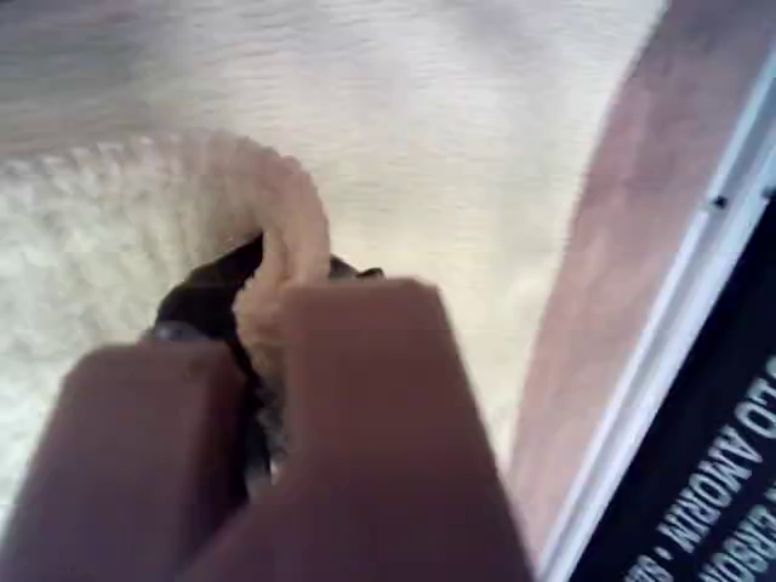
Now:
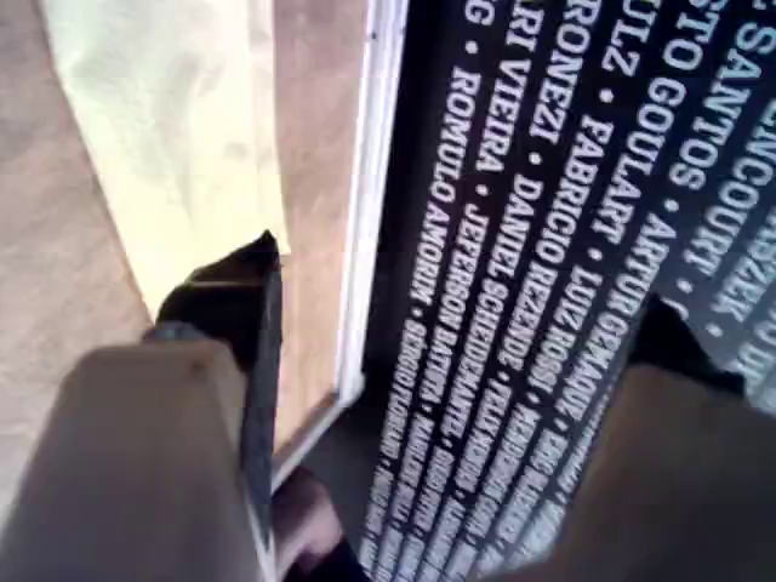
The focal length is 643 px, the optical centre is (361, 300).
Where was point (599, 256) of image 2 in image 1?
out of view
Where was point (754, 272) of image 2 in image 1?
out of view
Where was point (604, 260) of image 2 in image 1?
out of view
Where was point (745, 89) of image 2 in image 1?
out of view
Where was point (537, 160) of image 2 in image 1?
out of view
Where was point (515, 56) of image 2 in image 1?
out of view
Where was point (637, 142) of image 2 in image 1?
out of view
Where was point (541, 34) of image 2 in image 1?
out of view
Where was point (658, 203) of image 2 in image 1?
out of view
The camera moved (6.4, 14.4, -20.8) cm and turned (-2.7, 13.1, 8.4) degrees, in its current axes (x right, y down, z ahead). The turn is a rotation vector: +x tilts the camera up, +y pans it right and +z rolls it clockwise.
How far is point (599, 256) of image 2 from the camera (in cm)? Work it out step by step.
In image 1: out of view, so can't triangulate
Depth by eye ≈ 57.9 cm
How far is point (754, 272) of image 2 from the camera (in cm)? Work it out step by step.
In image 1: out of view, so can't triangulate
Depth by eye ≈ 51.0 cm
